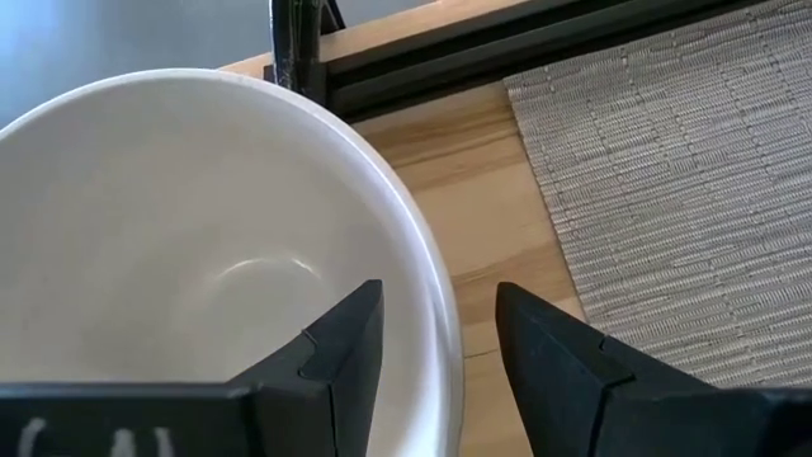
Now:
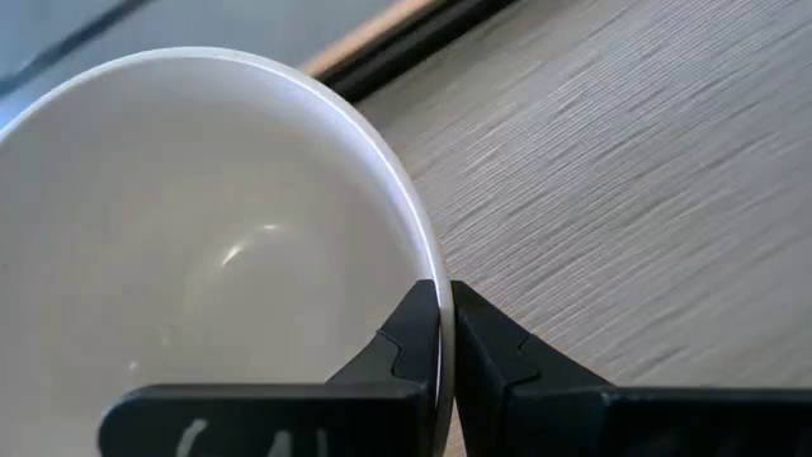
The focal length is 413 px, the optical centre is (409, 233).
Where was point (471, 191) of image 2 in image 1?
[777, 205]
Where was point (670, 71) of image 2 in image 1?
out of view
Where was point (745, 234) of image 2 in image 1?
out of view
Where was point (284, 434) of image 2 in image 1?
on the gripper
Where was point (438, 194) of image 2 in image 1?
[727, 196]
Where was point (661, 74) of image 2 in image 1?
out of view
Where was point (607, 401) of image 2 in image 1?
on the gripper
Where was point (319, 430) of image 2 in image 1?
on the gripper
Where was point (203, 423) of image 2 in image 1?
on the gripper
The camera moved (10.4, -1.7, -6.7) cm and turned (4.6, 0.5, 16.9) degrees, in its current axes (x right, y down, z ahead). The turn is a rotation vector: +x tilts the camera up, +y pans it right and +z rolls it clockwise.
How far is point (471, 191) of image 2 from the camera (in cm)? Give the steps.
In image 1: (777, 205)
Lens distortion: small
Without the rotation = (777, 205) rotated by (-4.6, -0.5, -16.9) degrees = (747, 135)
Disparity in x = 747 - 471 = 276 px
Pixels from centre = 747 - 409 = 338 px
Depth = (focal length * move right - pixels from centre * move ahead) / disparity = (413 * 10.4 - 338 * (-6.7)) / 276 = (4295.2 - (-2264.6)) / 276 = 6559.8 / 276 = 23.8 cm
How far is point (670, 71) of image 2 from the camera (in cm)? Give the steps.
In image 1: out of view, so can't triangulate
Estimated depth: about 23.4 cm
